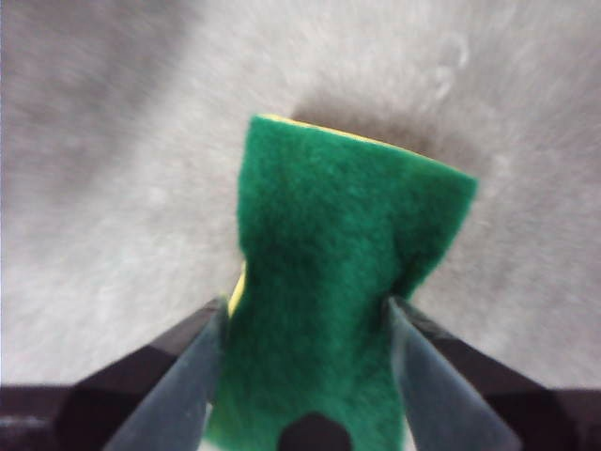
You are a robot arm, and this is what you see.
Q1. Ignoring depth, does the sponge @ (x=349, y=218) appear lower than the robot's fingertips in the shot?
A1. No.

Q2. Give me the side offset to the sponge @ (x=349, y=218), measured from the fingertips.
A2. Should be 0.5 inches right.

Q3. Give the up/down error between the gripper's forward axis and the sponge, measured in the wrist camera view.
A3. Approximately 1.2 inches up.

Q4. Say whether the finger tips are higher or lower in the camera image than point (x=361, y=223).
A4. In the camera image, the finger tips appear lower than point (x=361, y=223).

